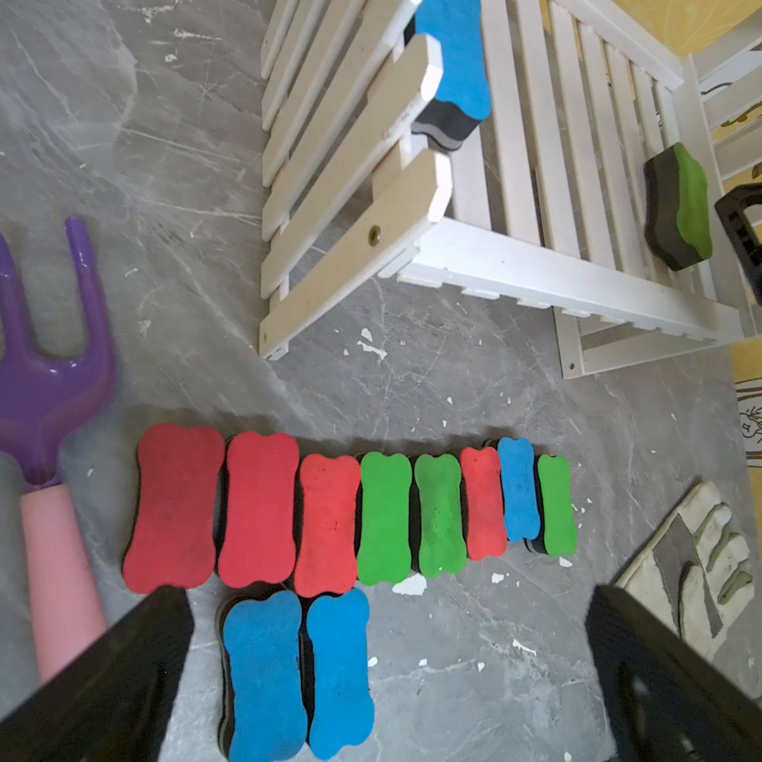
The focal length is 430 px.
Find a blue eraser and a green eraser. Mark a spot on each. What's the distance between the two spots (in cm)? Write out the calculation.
Blue eraser: pixel (343, 707), depth ≈ 22.5 cm
Green eraser: pixel (678, 202), depth ≈ 25.0 cm
Offset in the image plane ≈ 32.5 cm
Depth offset = 25.0 - 22.5 = 2.5 cm
Straight-line distance = √(offset in the image plane² + depth offset²) = √(32.5² + 2.5²) = 32.6 cm
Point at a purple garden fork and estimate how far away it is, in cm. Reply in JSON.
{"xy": [13, 408], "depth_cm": 18.6}
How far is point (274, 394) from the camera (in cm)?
25.6
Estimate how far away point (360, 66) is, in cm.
16.1
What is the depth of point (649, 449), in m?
0.458
